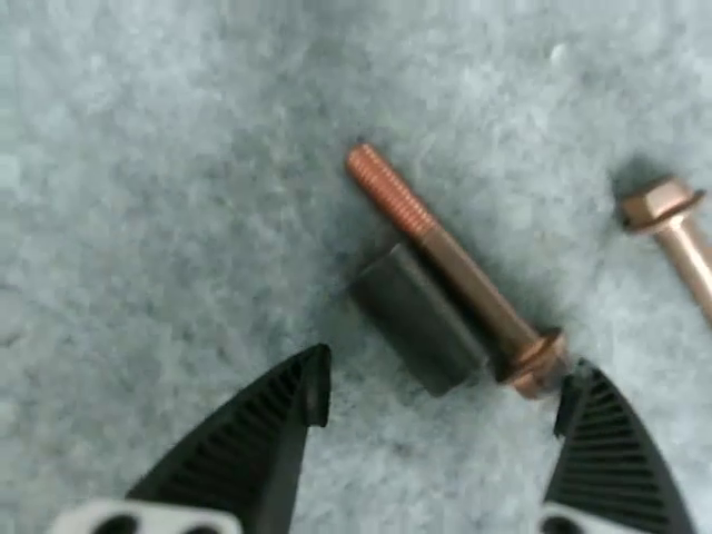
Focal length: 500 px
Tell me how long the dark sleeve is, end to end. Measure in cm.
3.3cm
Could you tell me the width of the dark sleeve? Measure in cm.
1.9cm
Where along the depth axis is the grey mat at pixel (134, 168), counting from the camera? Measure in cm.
12.1cm
